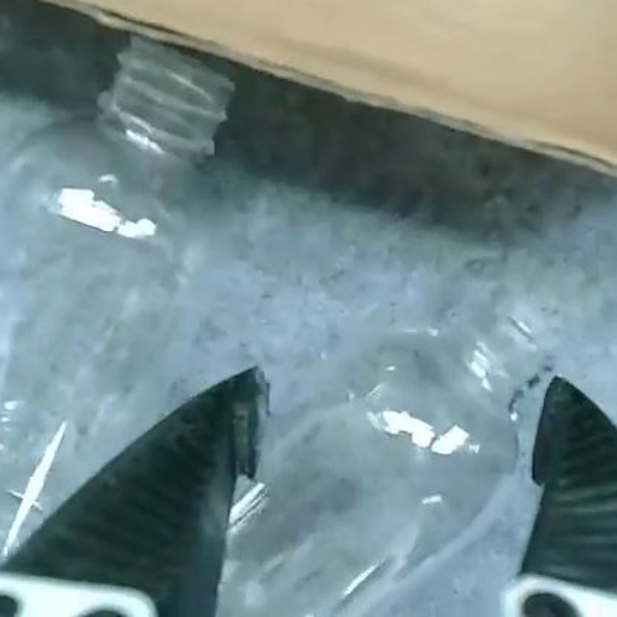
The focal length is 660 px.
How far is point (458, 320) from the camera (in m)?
0.136
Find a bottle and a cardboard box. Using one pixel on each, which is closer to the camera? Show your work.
Bottle: pixel (377, 478), depth ≈ 14.7 cm
Cardboard box: pixel (606, 43), depth ≈ 12.0 cm
Compare the depths: 12.0 < 14.7
Closer to the camera: cardboard box
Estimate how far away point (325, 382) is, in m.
0.142
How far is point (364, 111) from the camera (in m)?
0.128
